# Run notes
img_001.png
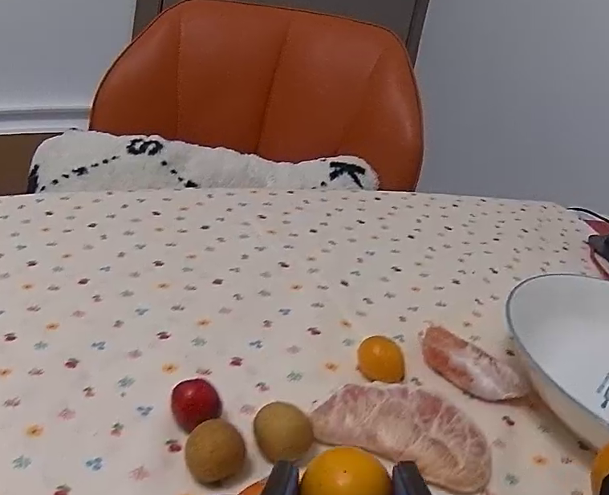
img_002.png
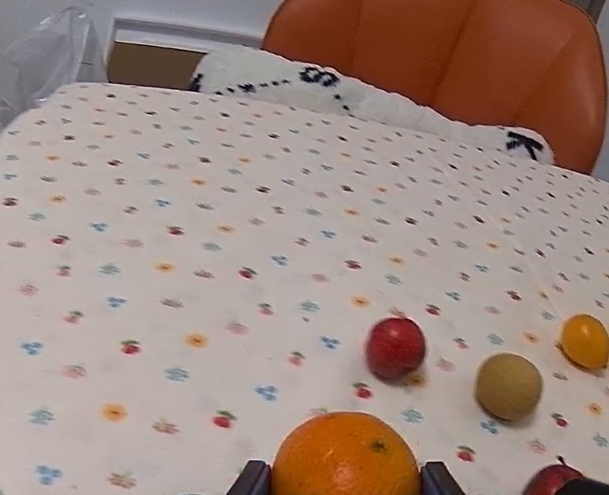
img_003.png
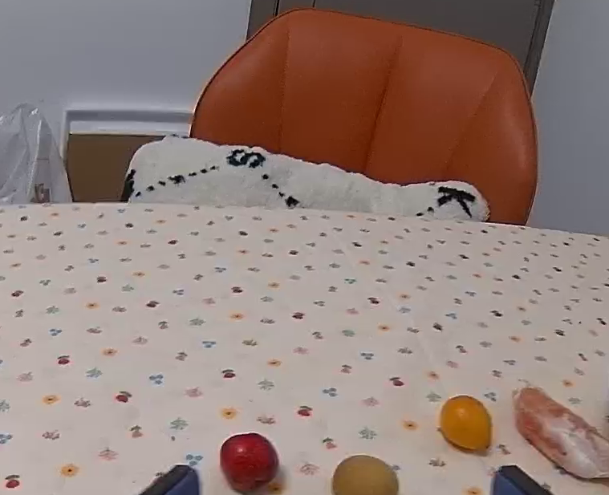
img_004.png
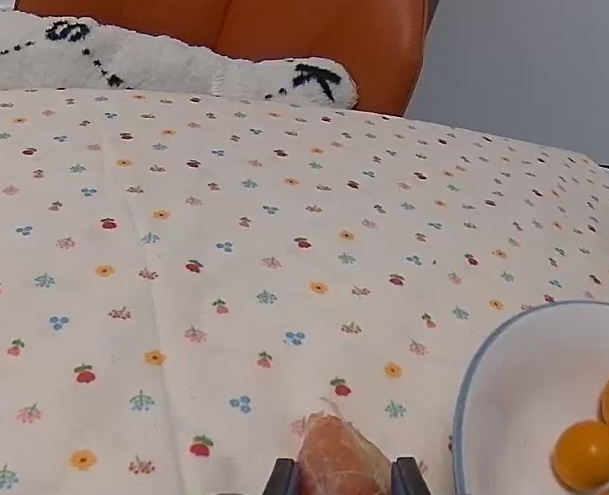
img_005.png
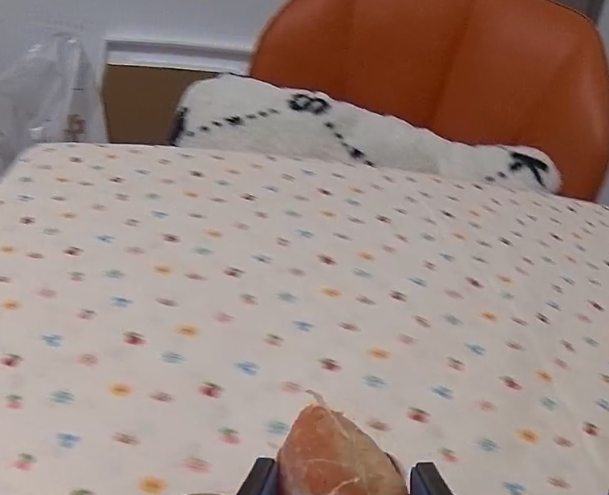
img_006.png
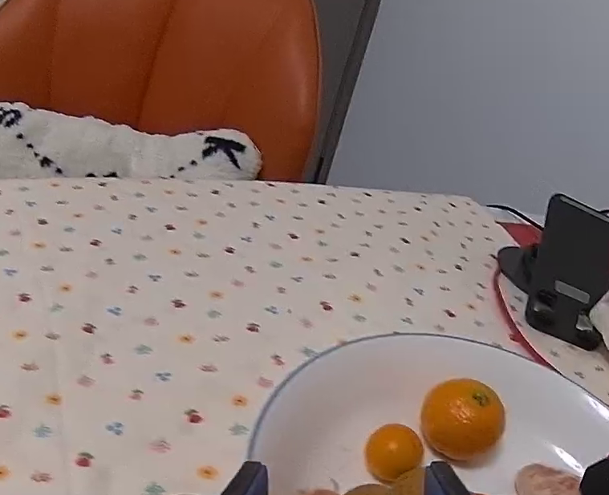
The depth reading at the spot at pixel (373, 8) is 1711 mm.
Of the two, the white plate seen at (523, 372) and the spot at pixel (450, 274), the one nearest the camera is the white plate seen at (523, 372).
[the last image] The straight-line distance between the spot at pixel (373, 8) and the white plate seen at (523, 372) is 1636 mm.
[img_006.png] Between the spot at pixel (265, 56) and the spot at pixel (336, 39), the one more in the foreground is the spot at pixel (265, 56).
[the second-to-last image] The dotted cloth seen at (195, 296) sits 291 mm from the camera.
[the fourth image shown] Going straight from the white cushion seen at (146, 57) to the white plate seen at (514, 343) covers 516 mm.
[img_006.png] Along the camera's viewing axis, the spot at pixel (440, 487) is 119 mm out.
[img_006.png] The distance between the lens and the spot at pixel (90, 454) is 227 mm.
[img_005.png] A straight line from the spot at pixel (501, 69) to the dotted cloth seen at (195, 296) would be 604 mm long.
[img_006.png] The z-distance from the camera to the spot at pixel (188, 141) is 670 mm.
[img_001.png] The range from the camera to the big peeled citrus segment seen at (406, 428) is 266 mm.
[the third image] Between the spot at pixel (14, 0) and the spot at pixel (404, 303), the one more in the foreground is the spot at pixel (404, 303).
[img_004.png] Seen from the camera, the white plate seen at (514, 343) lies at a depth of 194 mm.
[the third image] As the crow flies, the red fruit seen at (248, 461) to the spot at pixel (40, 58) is 1608 mm.
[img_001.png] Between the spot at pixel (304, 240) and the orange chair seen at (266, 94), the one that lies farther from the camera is the orange chair seen at (266, 94).
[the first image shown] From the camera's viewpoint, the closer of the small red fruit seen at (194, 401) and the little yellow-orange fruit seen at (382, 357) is the small red fruit.
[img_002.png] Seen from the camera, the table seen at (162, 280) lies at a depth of 253 mm.
